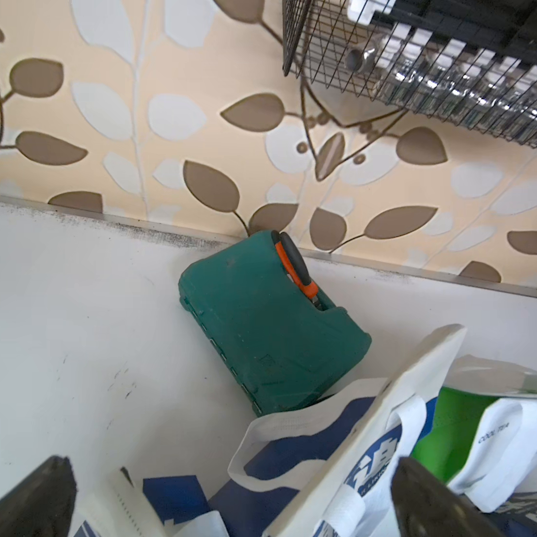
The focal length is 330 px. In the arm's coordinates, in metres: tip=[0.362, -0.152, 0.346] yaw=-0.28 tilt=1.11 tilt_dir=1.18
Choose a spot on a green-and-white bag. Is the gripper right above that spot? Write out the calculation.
Green-and-white bag: pixel (503, 406)
Spot straight below the gripper: (168, 525)
Gap right in the picture ≈ 0.240 m
Gap up in the picture ≈ 0.066 m
Picture right, in the arm's axes = (cos(yaw), sin(yaw)) = (cos(-0.28), sin(-0.28)) = (0.961, -0.276)
Picture up, in the arm's axes = (-sin(yaw), cos(yaw)) = (0.276, 0.961)
Move = gap right · picture right + gap up · picture up = 0.240 · (0.961, -0.276) + 0.066 · (0.276, 0.961) = (0.249, -0.003) m
Goal = tip + move = (0.362, -0.152) + (0.249, -0.003) = (0.611, -0.155) m
Length of the move = √(0.249² + (-0.003)²) = 0.249 m
Lined up (within 0.02 m)? 0.249 ≥ 0.02, so no
